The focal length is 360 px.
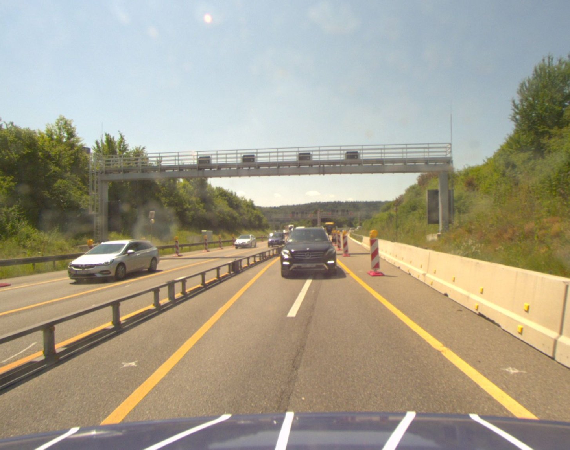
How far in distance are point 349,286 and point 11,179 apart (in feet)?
85.7

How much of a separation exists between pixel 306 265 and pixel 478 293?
6.81 meters

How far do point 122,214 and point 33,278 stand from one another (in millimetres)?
20245

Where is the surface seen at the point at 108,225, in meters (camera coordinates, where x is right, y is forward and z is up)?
(-13.86, 28.41, -0.02)

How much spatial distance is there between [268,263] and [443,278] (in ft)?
39.3

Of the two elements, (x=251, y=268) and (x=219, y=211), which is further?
(x=219, y=211)

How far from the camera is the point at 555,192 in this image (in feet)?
49.6

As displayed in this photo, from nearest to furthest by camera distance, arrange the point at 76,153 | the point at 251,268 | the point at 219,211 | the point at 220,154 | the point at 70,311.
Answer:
the point at 70,311, the point at 251,268, the point at 220,154, the point at 76,153, the point at 219,211

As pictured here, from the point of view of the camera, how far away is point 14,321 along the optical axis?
7.69 m

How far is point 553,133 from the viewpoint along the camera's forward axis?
2241 centimetres

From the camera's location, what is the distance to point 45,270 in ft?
60.9

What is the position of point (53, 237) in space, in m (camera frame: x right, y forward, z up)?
(-16.34, 25.53, -0.90)

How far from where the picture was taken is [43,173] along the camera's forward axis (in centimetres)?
2858

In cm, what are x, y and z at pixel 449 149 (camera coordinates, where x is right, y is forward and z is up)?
(1125, 2440, 515)

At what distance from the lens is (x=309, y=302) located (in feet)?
27.5

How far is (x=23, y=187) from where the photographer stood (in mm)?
27359

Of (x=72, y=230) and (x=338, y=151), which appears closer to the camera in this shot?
(x=338, y=151)

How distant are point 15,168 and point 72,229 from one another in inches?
227

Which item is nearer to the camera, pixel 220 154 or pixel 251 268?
pixel 251 268

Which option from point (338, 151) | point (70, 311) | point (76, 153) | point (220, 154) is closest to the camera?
point (70, 311)

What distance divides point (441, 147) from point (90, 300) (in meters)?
23.7

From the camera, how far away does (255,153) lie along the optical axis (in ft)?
88.9

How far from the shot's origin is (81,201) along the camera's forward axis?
30033 mm
